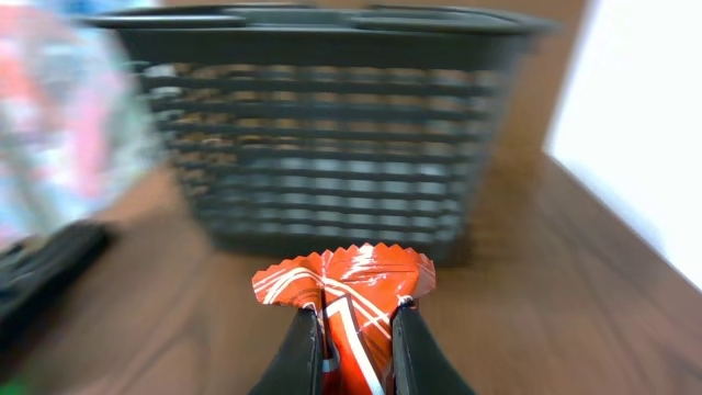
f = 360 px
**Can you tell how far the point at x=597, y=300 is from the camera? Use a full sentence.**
Seen from the camera, the point at x=597, y=300 lies at a depth of 39.5 centimeters.

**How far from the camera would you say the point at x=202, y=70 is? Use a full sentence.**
The point at x=202, y=70 lies at roughly 31.4 centimeters from the camera.

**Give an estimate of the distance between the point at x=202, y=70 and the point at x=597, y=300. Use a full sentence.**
The actual distance between the point at x=202, y=70 and the point at x=597, y=300 is close to 47.5 centimeters.

